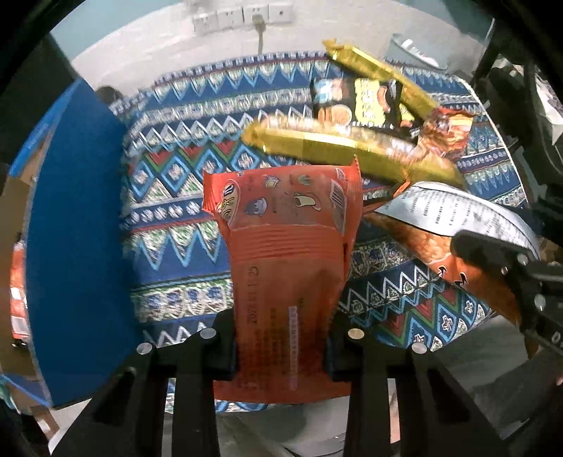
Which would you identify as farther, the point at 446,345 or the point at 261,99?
the point at 261,99

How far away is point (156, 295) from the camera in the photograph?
153 mm

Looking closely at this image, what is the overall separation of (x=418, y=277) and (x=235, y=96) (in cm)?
28.2

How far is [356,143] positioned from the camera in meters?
0.167

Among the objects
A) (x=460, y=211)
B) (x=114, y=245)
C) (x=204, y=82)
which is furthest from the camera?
(x=204, y=82)

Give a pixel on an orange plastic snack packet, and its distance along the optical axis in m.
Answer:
[285,246], 0.083 m

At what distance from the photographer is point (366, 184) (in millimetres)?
204

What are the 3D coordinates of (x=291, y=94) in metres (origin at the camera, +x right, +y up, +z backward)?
(0.014, 0.177, -0.224)

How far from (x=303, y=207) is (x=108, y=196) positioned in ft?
0.619

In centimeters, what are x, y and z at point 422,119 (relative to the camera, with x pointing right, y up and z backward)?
(19.6, 16.2, -21.6)

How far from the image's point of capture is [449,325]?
14.1 centimetres

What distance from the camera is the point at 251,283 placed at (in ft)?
0.258

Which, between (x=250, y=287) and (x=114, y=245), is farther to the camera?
(x=114, y=245)

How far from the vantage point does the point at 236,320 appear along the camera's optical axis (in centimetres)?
7.7

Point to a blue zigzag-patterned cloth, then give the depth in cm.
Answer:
(196, 116), 20.6 cm

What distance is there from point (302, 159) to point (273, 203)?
0.400 ft

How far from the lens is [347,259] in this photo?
0.308 feet

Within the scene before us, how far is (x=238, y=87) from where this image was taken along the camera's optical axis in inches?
8.67

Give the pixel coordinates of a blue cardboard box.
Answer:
(73, 229)

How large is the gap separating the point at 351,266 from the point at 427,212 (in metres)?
0.085
